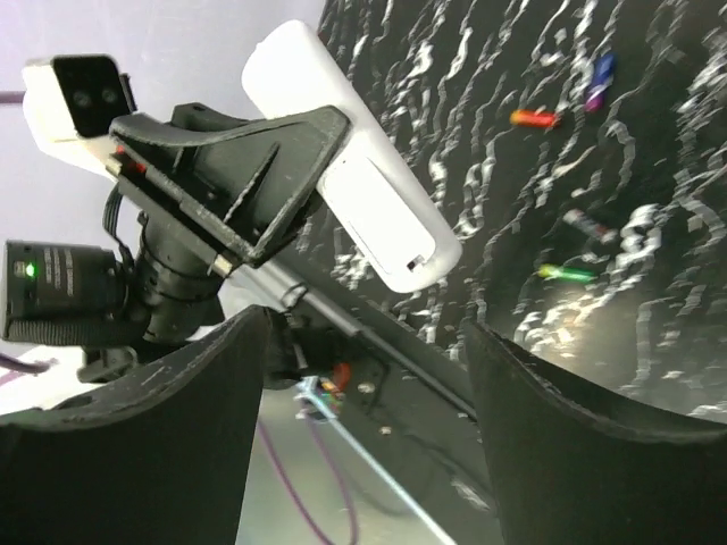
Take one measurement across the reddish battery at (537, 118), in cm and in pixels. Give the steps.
Actual size ≈ 4.5 cm
Opposite edges: (510, 116), (557, 121)
Size in pixels = sqrt((557 - 510)^2 + (121 - 116)^2) = 47 px
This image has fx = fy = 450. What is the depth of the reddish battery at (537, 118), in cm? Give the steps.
Distance from the camera = focal length * actual size / size in pixels = 450 * 4.5 / 47 = 43.1 cm
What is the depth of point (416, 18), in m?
0.533
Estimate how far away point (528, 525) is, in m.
0.091
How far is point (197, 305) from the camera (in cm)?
29.4
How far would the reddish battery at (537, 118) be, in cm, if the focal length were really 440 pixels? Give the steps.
Distance from the camera = focal length * actual size / size in pixels = 440 * 4.5 / 47 = 42.1 cm
